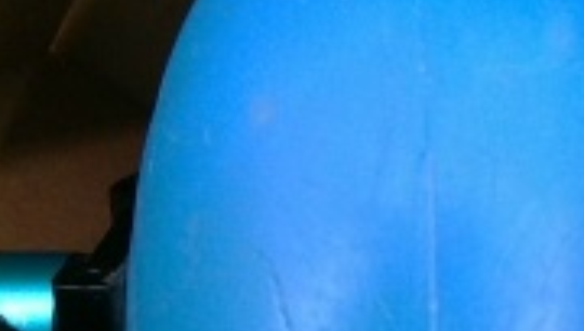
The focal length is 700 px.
Prompt: How far is the spot at pixel <111, 11> away from the spot at pixel <89, 322>, in metres? No need to be exact. Digits only.
Response: 0.14

Prompt: At what distance from the camera does the spot at pixel <89, 322> appear, in metres? No need to be exact. Digits only.
Response: 0.08

Prompt: Need depth of the spot at pixel <147, 17> from the camera. (Unit: metres) No need to be exact. Digits only.
Response: 0.21

Prompt: Say the depth of the spot at pixel <150, 53>. (Unit: metres) No need to be exact. Digits only.
Response: 0.21

Prompt: Is the spot at pixel <111, 11> nearer to the point the photo was taken from than the spot at pixel <267, 56>?
Response: Nope

Prompt: How far away from the viewer does the spot at pixel <167, 1> sit, in metres? No need to be exact. Digits only.
Response: 0.21

Prompt: Give the 3D distance separating the spot at pixel <267, 56> and the spot at pixel <167, 1>. (Unit: metres) No need to be exact. Digits only.
Response: 0.15

